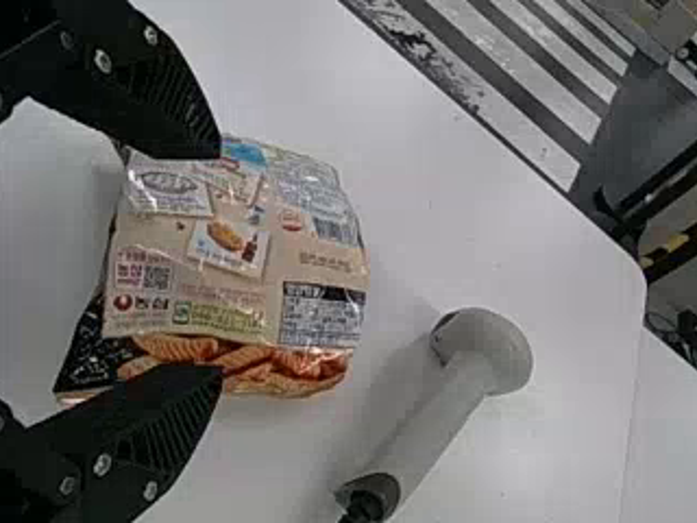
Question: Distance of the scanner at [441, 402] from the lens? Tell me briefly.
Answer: Somewhere near 27 centimeters.

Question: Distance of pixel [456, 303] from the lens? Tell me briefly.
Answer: Somewhere near 41 centimeters.

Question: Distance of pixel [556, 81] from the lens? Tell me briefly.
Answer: Somewhere near 319 centimeters.

